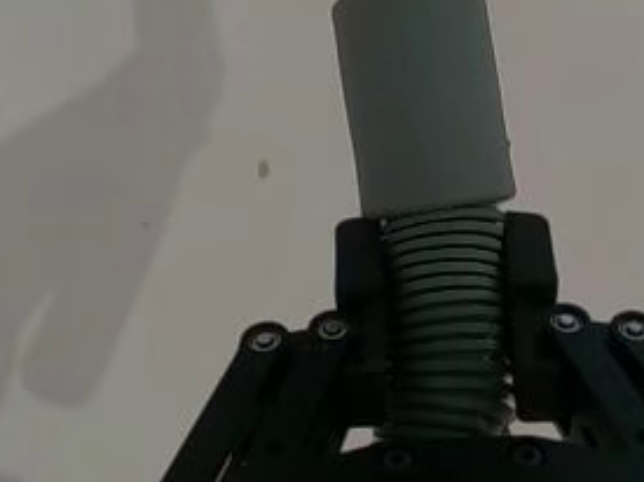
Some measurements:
Comparing the surface at column 38, row 263 with the surface at column 471, row 398, the object at greater depth is the surface at column 38, row 263.
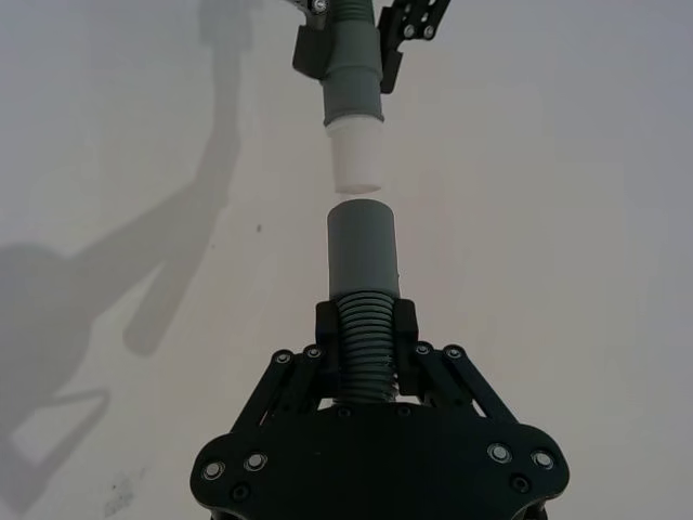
Comparing the surface at column 151, row 449 with the surface at column 121, row 206, the object at greater depth is the surface at column 151, row 449.
